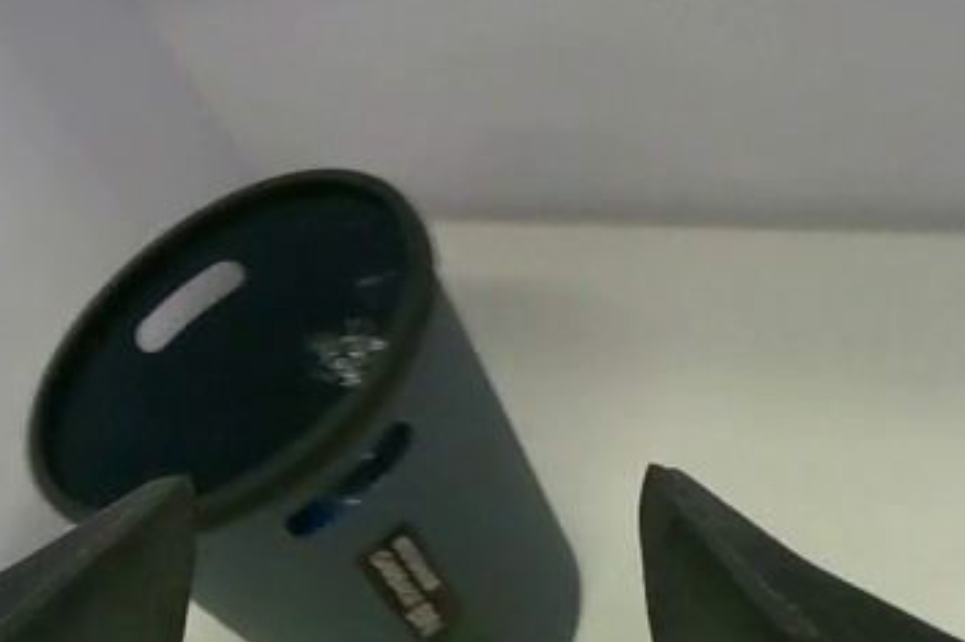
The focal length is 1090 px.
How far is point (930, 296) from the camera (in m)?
0.623
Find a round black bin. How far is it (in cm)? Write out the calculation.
Position in the image: (280, 359)
Opposite edges: (121, 273), (578, 602)
Size in pixels = sqrt((578 - 121)^2 + (602 - 273)^2) = 563 px
Real size ≈ 28.3 cm
Distance = focal length * real size / size in pixels = 1090 * 28.3 / 563 = 54.8 cm
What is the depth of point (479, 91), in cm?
77.0
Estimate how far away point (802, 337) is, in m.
0.642
